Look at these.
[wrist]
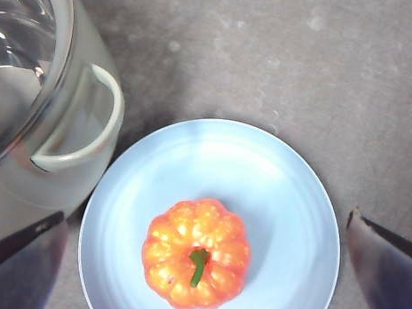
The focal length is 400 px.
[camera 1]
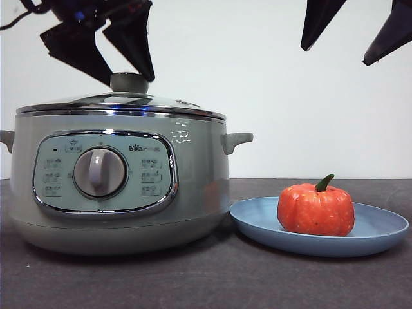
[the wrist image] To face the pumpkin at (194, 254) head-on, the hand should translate 0.9 cm to the left and 9.4 cm down.
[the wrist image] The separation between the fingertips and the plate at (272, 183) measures 21.8 cm.
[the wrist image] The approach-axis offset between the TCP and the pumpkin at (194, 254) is 11.0 cm.
